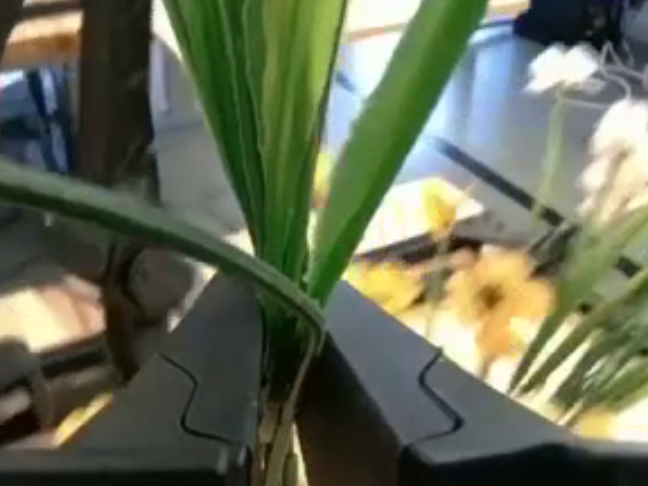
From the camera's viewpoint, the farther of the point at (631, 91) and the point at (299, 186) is the point at (631, 91).
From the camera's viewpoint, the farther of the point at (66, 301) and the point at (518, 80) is the point at (518, 80).
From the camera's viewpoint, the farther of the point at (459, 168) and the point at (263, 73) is the point at (459, 168).
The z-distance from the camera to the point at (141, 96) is 47.5cm.
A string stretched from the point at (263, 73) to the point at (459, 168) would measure 262.6cm.
